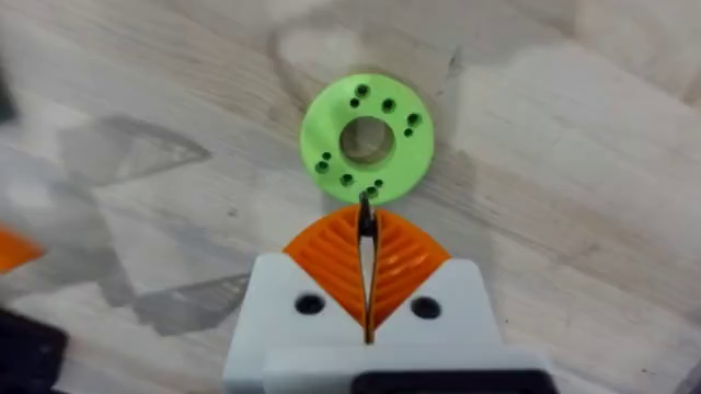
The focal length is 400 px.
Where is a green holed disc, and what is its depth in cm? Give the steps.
Pixel: (366, 94)
Edge pixels: (300, 138), (433, 138)
Span in the image = 433 − 300 = 133 px
Physical span ≈ 8.7 cm
Depth = focal length × physical span ÷ span in the image = 400 × 8.7 ÷ 133 = 26.2 cm
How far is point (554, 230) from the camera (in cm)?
30.7
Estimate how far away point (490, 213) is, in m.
0.30
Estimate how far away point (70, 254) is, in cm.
32.4
